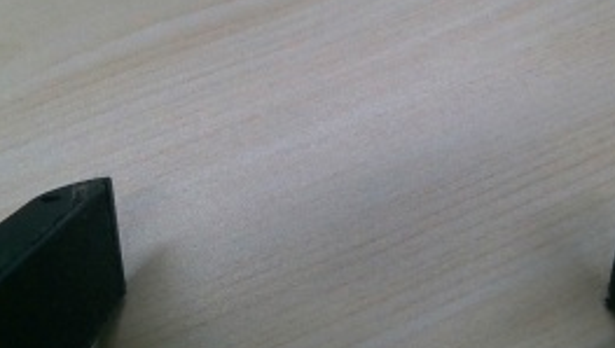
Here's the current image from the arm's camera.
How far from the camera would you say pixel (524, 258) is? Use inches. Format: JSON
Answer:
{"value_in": 4.1}
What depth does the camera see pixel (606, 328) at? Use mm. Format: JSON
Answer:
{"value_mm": 98}
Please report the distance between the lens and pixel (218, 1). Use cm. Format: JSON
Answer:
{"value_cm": 13.5}
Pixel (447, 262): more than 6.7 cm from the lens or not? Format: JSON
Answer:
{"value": true}
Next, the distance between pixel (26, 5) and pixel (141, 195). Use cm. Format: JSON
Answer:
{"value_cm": 6.6}
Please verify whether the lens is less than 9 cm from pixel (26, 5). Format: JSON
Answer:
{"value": false}
